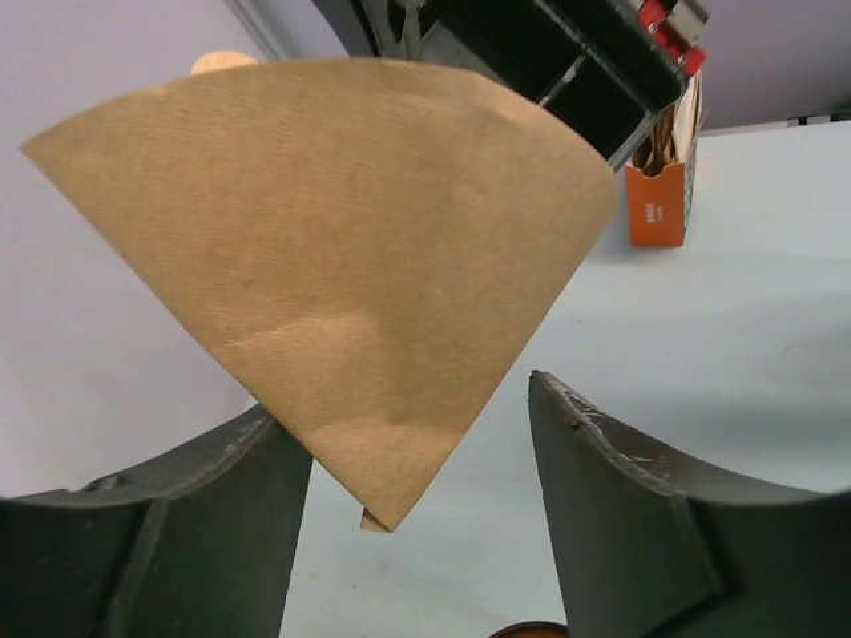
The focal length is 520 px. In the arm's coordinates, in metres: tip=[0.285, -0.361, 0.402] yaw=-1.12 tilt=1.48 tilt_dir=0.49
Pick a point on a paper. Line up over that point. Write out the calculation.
Paper: at (362, 229)
Where the gripper would land: (423, 384)
Offset right in the image: about 0.011 m, ignoring height (the point only appears left of the landing spot because of the viewpoint)
Offset up in the image: about 0.007 m
Image right, in the arm's axes = (cos(yaw), sin(yaw)) = (cos(-1.12), sin(-1.12)) = (0.436, -0.900)
Image up, in the arm's axes = (-sin(yaw), cos(yaw)) = (0.900, 0.436)
Move = offset right * image right + offset up * image up = 0.011 * (0.436, -0.900) + 0.007 * (0.900, 0.436) = (0.011, -0.007) m
New position = tip + move = (0.285, -0.361) + (0.011, -0.007) = (0.296, -0.368) m
Length of the move = sqrt(0.011^2 + (-0.007)^2) = 0.013 m
Lined up to begin with (within 0.02 m)? 0.013 < 0.02, so yes
